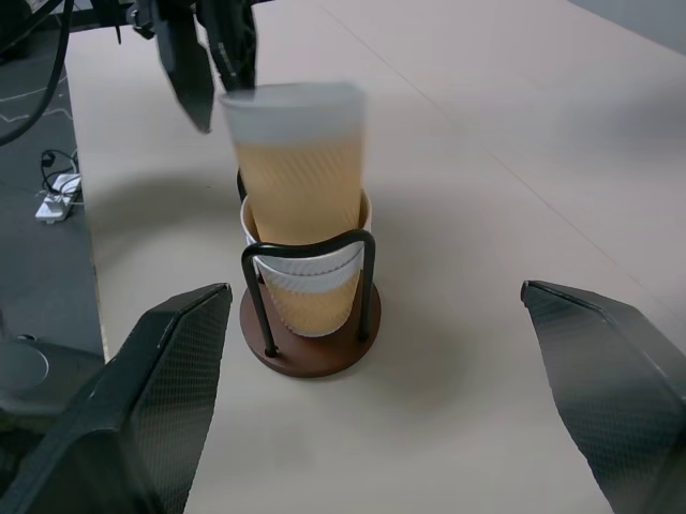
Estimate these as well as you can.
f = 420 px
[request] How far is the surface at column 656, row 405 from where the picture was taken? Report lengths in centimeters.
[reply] Around 6.1 cm.
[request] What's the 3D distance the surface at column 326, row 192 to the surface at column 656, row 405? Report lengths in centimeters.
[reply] Roughly 15.2 cm in a straight line.
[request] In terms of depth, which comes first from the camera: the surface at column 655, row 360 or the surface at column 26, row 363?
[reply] The surface at column 655, row 360 is the nearer one.
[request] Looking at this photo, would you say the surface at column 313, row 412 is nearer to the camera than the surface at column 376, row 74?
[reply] yes
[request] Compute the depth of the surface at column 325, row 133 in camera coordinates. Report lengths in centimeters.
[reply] Close to 17.6 cm.
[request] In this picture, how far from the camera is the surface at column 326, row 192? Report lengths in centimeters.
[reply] 19.5 cm or so.
